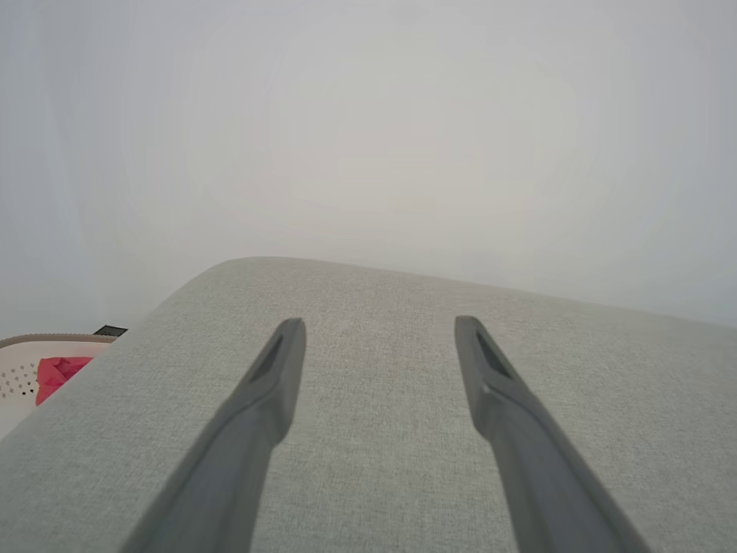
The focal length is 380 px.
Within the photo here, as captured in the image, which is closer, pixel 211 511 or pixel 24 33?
pixel 211 511

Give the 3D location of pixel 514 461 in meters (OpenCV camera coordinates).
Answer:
(0.026, 0.033, 0.066)

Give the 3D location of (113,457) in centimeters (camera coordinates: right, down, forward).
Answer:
(-16.1, 11.4, 24.3)

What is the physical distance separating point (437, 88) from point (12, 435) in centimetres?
61.4

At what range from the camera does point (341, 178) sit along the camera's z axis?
25.81 inches

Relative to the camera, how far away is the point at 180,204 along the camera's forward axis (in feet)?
2.38

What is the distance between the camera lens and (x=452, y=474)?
0.788ft

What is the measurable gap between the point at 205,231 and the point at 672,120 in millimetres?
825

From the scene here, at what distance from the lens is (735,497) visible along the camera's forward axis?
23.4 cm

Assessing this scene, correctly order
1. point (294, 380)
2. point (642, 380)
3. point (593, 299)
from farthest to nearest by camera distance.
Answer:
point (593, 299)
point (642, 380)
point (294, 380)

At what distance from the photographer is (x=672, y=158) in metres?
0.56

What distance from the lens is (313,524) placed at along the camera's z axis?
21.3 centimetres

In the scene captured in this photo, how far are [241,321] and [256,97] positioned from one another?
16.43 inches

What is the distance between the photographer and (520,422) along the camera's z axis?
0.07m

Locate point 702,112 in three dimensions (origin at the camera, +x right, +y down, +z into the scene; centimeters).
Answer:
(50.7, -25.0, 52.7)

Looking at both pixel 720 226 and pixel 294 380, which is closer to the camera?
pixel 294 380

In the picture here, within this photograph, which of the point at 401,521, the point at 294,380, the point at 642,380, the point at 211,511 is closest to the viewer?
the point at 211,511

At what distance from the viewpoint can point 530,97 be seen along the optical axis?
1.819 ft

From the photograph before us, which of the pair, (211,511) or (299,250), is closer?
(211,511)

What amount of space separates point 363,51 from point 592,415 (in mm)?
556

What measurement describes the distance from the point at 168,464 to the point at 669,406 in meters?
0.38

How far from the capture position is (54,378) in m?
0.59

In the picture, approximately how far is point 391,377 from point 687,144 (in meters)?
0.61
